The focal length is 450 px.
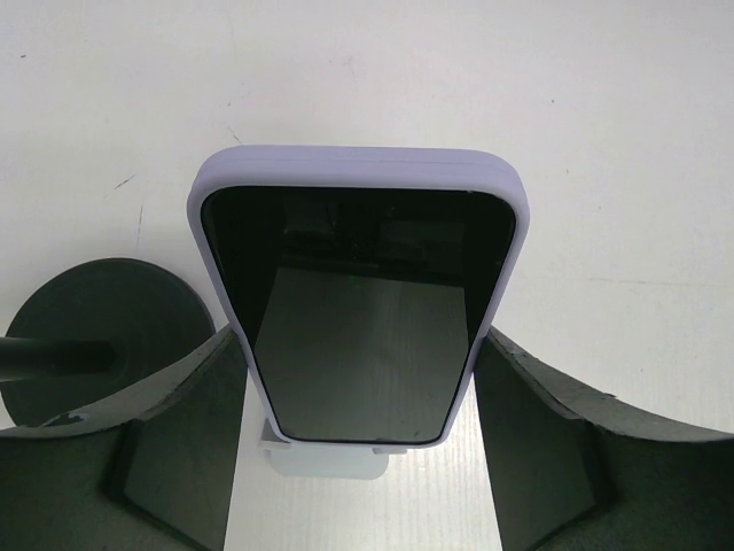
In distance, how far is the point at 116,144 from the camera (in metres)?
0.282

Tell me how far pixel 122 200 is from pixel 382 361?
0.220 metres

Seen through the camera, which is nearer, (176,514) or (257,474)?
(176,514)

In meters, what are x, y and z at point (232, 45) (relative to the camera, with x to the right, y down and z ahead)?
(-0.094, -0.162, 0.304)

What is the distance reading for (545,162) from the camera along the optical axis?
0.307 metres

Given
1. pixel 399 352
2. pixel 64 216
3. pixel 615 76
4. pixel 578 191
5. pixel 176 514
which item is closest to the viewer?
pixel 176 514

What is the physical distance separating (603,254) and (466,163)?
24.6 cm

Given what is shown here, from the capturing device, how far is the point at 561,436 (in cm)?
8.0

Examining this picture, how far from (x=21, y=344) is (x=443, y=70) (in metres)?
0.292

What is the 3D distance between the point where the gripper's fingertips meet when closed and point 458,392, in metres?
0.038

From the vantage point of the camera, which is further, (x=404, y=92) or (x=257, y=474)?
(x=404, y=92)

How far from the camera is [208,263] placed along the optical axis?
0.109 meters

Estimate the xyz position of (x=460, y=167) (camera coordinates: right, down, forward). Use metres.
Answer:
(0.018, -0.023, 0.091)

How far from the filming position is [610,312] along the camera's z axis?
0.950 feet

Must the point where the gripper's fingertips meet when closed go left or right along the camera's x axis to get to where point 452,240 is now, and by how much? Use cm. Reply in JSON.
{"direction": "right", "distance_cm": 2.0}

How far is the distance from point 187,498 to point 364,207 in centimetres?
7.0

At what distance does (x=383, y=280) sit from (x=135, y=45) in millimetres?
291

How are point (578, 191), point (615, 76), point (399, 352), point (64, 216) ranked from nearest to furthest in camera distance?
point (399, 352), point (64, 216), point (578, 191), point (615, 76)

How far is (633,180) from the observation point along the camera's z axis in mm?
311

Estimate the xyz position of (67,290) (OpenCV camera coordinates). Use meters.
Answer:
(-0.168, 0.005, 0.247)

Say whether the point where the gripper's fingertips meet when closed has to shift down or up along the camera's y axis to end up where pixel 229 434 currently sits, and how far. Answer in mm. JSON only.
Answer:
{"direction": "down", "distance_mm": 23}

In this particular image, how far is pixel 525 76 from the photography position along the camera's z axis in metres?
0.320

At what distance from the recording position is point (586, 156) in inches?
12.24

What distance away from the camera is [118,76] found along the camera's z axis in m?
0.292

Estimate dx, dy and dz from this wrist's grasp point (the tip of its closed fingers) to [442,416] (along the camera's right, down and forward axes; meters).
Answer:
(0.029, 0.033, 0.019)

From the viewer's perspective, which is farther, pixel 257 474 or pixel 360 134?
pixel 360 134

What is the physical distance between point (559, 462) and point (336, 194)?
0.066 meters
